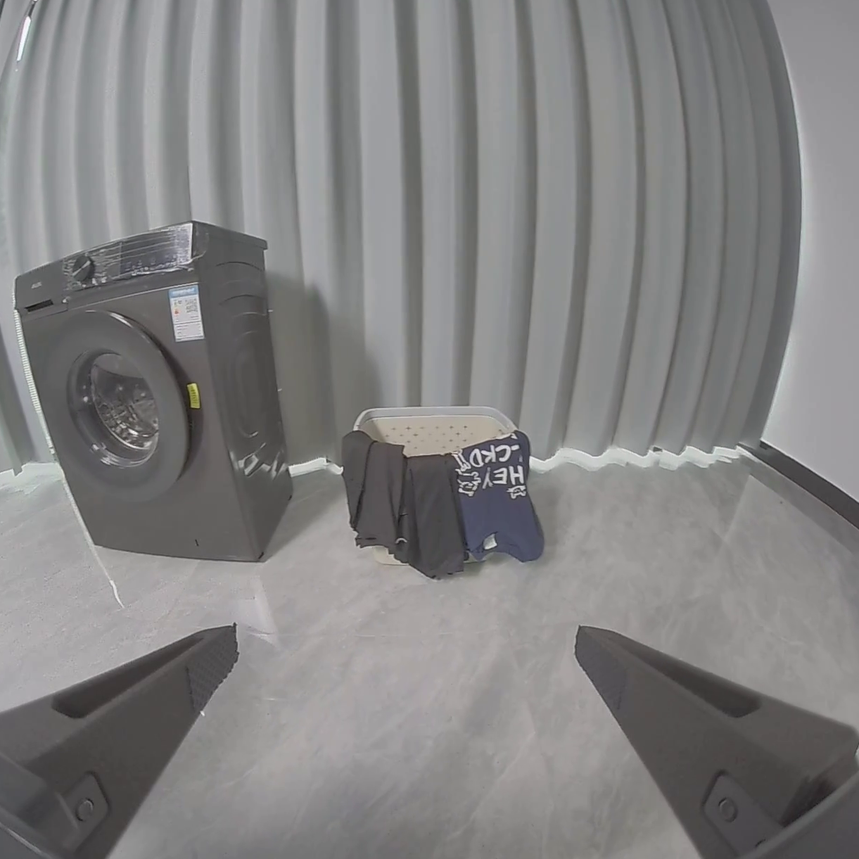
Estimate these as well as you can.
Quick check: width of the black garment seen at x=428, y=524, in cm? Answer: 13.2 cm
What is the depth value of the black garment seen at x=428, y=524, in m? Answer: 0.794 m
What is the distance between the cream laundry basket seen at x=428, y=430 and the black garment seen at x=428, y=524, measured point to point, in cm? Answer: 31.4 cm
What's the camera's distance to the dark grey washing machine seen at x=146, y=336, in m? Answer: 0.641 m
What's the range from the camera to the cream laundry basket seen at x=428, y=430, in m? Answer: 1.022 m
